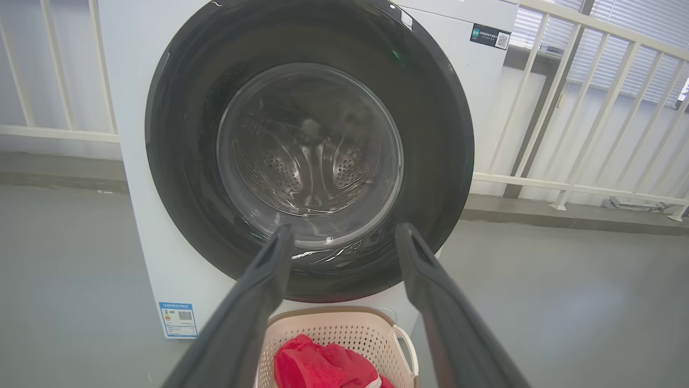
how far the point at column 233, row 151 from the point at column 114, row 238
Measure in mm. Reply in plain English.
The segment joining the point at column 233, row 151 and the point at column 114, row 238 has a length of 689 mm.
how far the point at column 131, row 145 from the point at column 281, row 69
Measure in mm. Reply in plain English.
The segment joining the point at column 131, row 145 and the point at column 281, row 69 has a length of 261 mm.
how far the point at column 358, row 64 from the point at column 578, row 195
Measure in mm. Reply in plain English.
The segment joining the point at column 358, row 64 and the point at column 578, row 195 has a length of 1899 mm.
